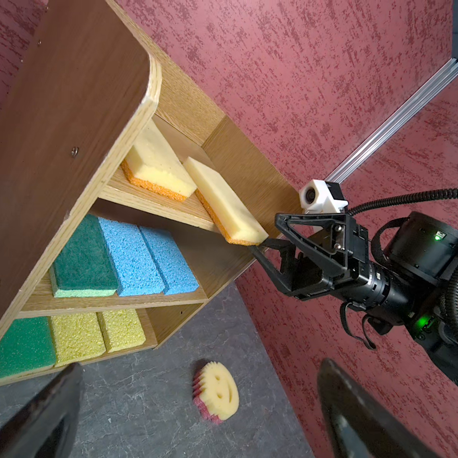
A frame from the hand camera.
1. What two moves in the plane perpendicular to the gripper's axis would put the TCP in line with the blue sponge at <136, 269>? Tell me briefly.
The gripper should go 8.7 cm left and 12.6 cm down.
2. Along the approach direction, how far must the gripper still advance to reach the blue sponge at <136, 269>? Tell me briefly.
Something like 24.2 cm.
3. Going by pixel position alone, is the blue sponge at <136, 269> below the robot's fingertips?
No.
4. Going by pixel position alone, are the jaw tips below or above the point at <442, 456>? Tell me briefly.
In the photo, the jaw tips are above the point at <442, 456>.
